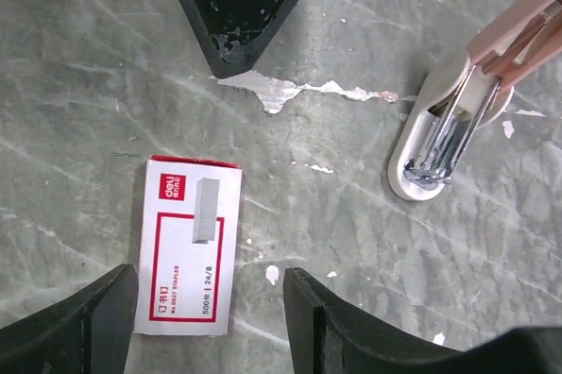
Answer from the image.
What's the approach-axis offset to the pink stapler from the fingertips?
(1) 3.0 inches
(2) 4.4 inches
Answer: (1) 3.0 inches
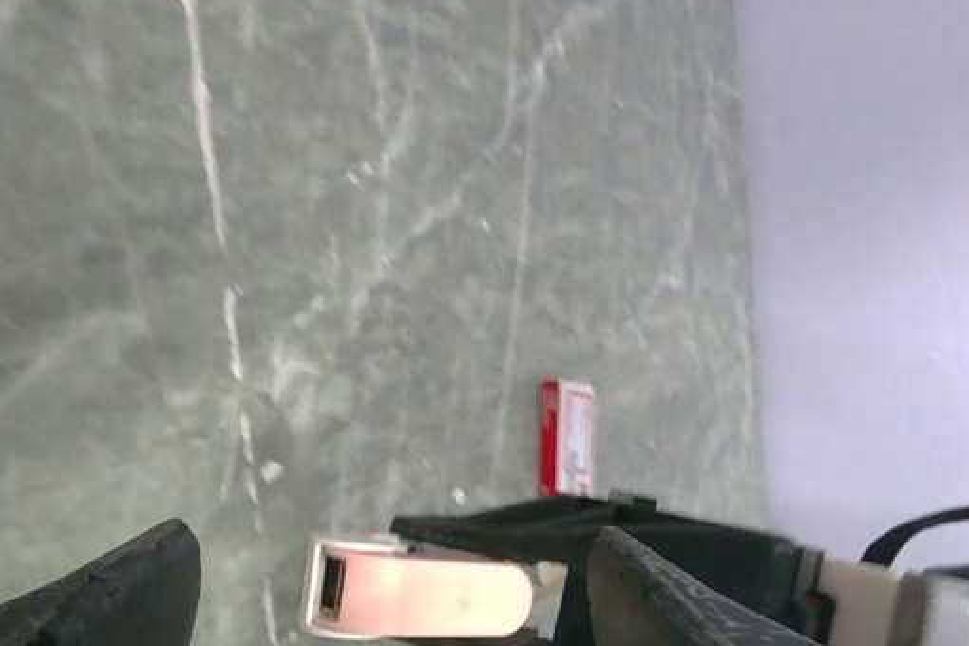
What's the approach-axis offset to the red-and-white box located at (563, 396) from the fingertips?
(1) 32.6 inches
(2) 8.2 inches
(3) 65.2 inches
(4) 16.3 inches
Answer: (2) 8.2 inches
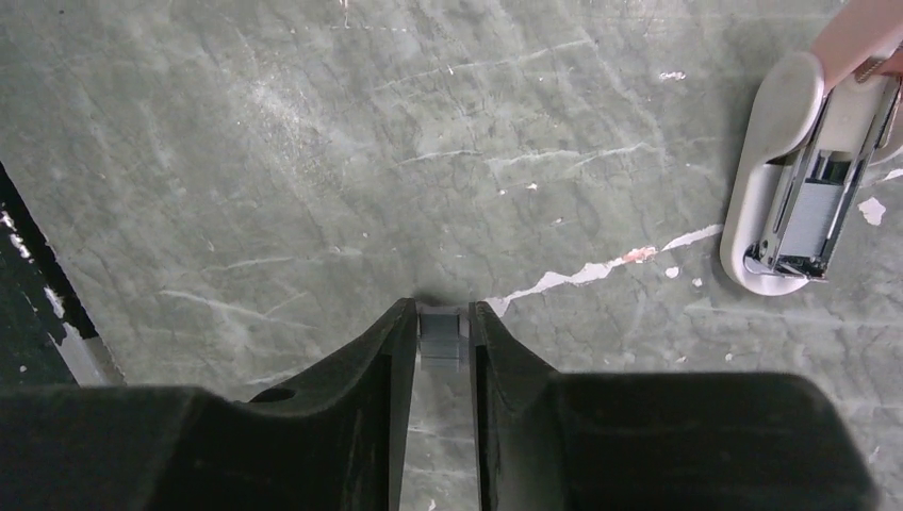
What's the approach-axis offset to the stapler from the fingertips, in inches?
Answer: 0.6 inches
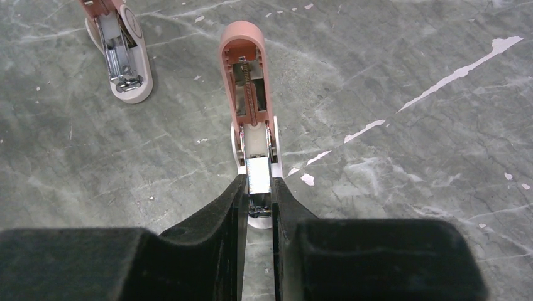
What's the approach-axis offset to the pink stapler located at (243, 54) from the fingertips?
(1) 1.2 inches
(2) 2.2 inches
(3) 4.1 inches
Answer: (1) 1.2 inches
